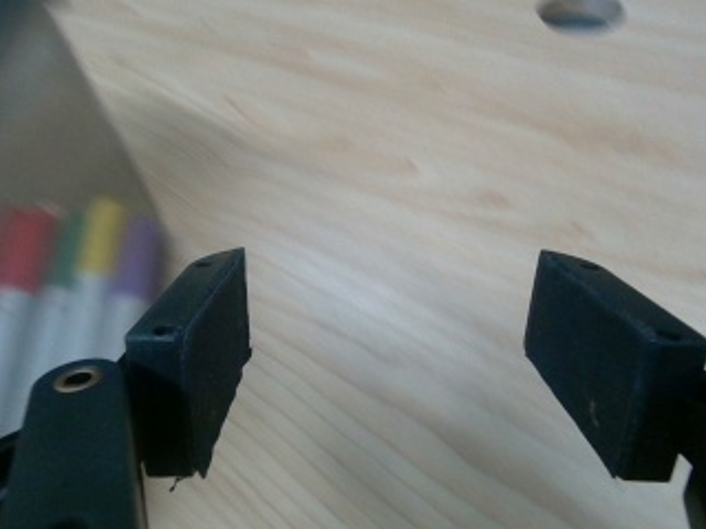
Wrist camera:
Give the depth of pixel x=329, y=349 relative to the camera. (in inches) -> About 7.9 inches.
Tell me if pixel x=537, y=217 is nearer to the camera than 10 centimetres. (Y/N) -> N
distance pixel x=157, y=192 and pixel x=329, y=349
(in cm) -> Approximately 14.0 centimetres.
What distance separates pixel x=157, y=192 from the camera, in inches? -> Pixel x=157, y=192 sits about 10.4 inches away.
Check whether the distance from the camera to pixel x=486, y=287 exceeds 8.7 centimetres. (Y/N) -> Y
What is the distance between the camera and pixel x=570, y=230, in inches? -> Close to 8.5 inches.
